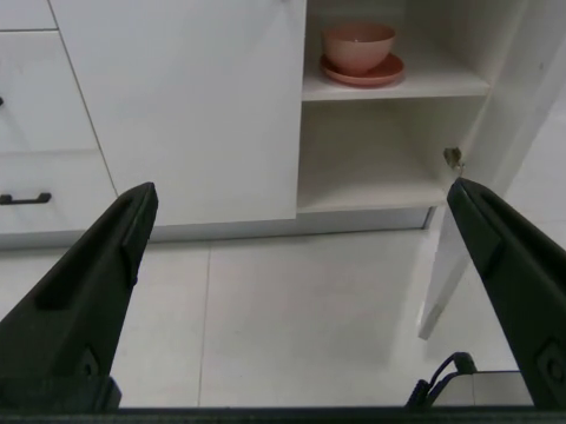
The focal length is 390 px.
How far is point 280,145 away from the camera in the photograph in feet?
2.527

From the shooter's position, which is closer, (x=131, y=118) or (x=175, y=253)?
(x=131, y=118)

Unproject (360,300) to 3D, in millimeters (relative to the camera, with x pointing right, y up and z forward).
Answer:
(171, -197, 855)

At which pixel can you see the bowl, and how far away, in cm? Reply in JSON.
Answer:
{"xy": [360, 44], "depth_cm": 71.5}

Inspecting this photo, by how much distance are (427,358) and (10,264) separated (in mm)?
961

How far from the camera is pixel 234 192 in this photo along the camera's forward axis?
832 mm

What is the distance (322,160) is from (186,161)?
1.246 ft

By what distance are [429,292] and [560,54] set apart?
1.673 ft

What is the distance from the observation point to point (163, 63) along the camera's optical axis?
0.647 m

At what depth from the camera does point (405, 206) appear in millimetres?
930

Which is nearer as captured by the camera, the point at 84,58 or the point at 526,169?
the point at 84,58

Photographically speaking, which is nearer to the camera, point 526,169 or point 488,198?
point 488,198

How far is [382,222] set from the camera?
0.998 meters

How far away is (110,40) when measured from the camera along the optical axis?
2.029 ft

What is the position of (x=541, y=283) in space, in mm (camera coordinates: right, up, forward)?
(57, -16, 86)

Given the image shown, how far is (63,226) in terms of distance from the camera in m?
0.855

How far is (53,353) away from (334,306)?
80.9 cm

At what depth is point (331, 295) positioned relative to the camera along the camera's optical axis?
0.864m
